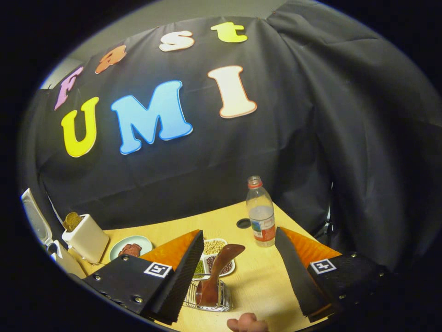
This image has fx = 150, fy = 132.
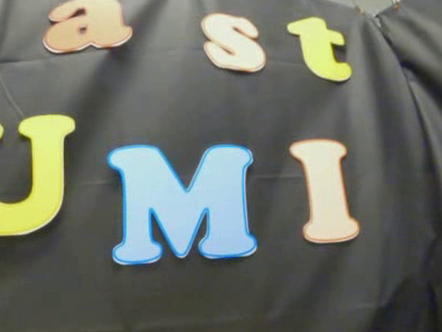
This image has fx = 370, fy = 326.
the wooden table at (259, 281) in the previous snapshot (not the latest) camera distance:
21.6 cm
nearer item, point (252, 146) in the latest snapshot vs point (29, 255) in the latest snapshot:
point (29, 255) in the latest snapshot
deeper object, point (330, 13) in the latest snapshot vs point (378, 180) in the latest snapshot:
point (330, 13) in the latest snapshot
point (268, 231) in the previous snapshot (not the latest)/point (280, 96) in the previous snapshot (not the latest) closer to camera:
point (268, 231) in the previous snapshot (not the latest)
